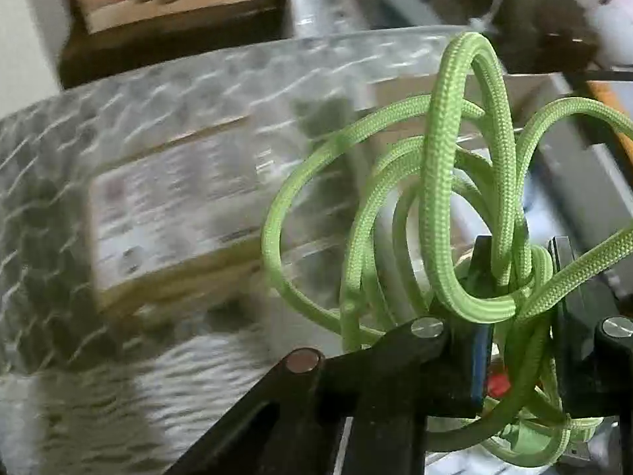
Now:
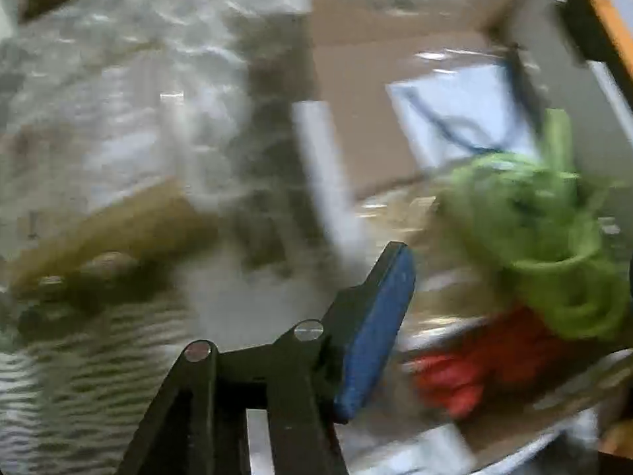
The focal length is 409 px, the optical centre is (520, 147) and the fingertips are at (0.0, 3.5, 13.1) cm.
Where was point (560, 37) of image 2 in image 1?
[568, 124]
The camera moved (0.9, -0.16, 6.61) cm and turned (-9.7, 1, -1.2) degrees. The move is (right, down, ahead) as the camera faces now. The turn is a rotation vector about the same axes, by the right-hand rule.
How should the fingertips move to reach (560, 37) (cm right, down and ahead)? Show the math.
Match in image 1: (568, 124)
Lens distortion: too large to triangulate
Depth by eye ≈ 27.7 cm
Right of the camera ≈ 2.8 cm
Down from the camera ≈ -7.7 cm
From the fingertips = (right, down, depth) - fingertips = (2.8, -7.7, 27.7) - (0.0, 3.5, 13.1) = (2.8, -11.2, 14.6) cm
Is that point where the fingertips would close? no
